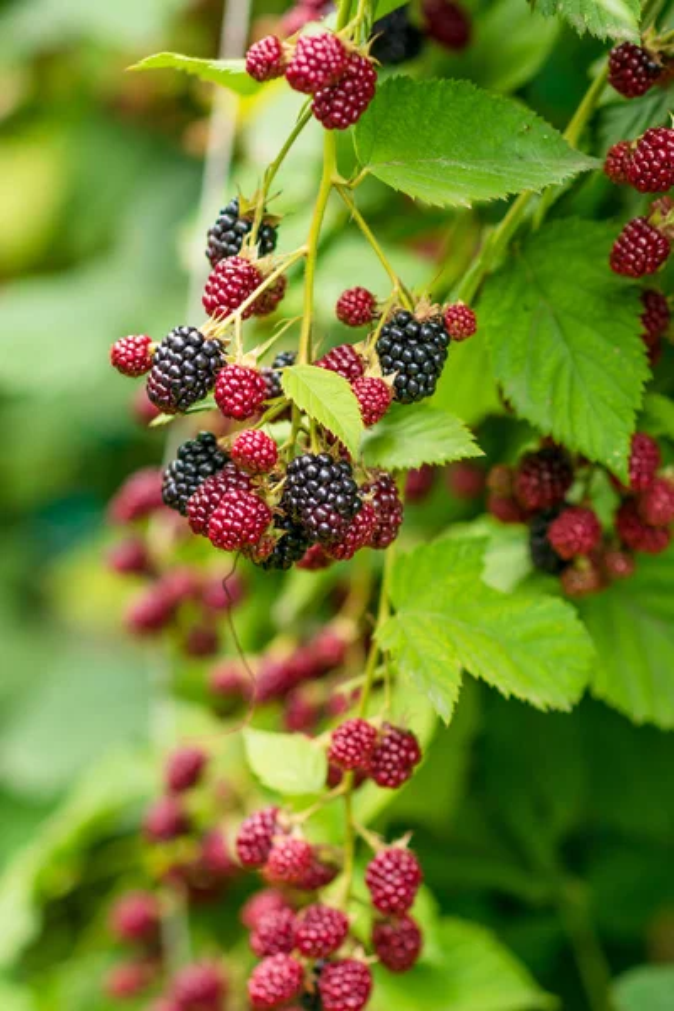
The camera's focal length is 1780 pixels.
**teleop here, will the ripe black blackberry at [413, 354] fit between the pads at 5 cm open? Yes or no?**
Yes

**Does the green leaf at [568, 341] measure less than 3 cm from side to side? Yes or no?**
No

**In three-dimensional space, how far apart are the green leaf at [568, 341] and the ripe black blackberry at [413, 354]?**
7.6 cm

**Can you estimate how long the unripe red blackberry at [346, 95] is?**
2.0 cm

**What is the true length of the green leaf at [568, 341], not its size in pixels?**
7.7 cm

**How far back from the lens is the ripe black blackberry at [413, 354]?**
47.3 cm

